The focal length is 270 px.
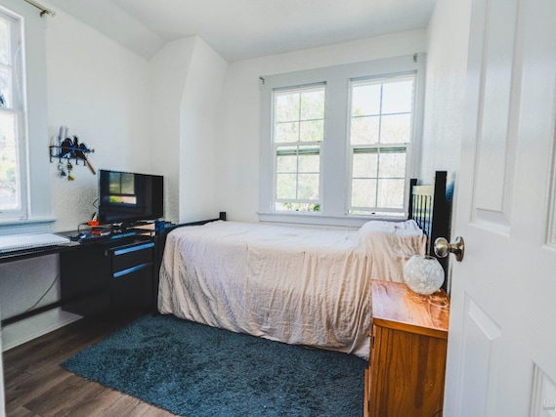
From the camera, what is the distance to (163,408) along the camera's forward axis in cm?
143

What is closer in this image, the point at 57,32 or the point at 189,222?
the point at 57,32

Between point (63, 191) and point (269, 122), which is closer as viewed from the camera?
point (63, 191)

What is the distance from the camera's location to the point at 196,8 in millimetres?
2409

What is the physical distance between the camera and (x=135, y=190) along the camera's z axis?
2533 millimetres

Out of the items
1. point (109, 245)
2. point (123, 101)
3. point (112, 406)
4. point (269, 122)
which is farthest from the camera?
point (269, 122)

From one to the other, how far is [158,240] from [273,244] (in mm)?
1090

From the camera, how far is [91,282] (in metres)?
2.06

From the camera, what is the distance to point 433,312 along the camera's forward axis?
50.1 inches

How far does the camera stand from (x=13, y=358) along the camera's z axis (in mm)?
1760

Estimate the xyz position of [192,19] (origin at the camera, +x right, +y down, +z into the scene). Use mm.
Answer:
(-830, -1838, 2567)

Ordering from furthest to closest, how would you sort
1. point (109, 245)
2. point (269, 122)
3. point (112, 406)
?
point (269, 122)
point (109, 245)
point (112, 406)

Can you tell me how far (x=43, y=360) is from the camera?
176cm

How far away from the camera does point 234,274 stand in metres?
2.25

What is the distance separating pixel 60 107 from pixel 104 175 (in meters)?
0.67

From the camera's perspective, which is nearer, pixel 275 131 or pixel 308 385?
pixel 308 385

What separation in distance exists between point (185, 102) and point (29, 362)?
2653 mm

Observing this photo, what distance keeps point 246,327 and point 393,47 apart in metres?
3.08

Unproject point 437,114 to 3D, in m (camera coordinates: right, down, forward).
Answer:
(1.21, -0.71, 2.11)

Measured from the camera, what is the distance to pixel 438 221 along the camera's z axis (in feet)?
5.12

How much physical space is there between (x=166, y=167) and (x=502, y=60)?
3.04 m

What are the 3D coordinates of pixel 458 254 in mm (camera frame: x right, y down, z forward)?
(523, 134, 809)

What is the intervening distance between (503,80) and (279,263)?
1765 mm
